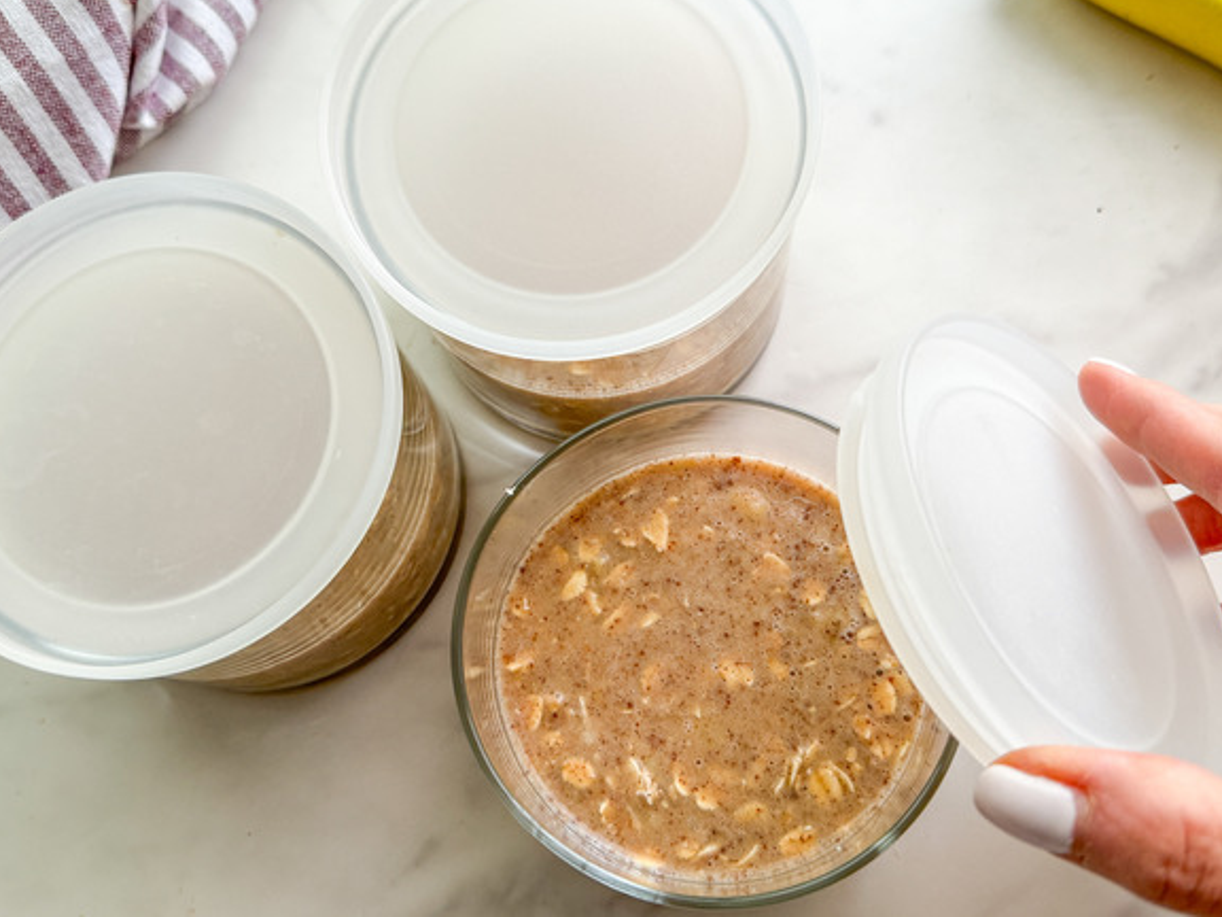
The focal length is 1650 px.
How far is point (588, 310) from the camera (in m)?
0.279
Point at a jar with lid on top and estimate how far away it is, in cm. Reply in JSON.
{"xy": [168, 442], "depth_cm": 27.3}
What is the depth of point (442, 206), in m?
0.281
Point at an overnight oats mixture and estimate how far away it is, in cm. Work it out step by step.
Pixel: (703, 669)
Opposite edges: (584, 499), (830, 839)
Size in the image = sqrt((830 - 584)^2 + (839 - 499)^2) = 420 px
True size: about 7.7 cm
Distance = focal length * true size / size in the image = 1650 * 7.7 / 420 = 30.2 cm
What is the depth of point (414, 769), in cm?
31.5
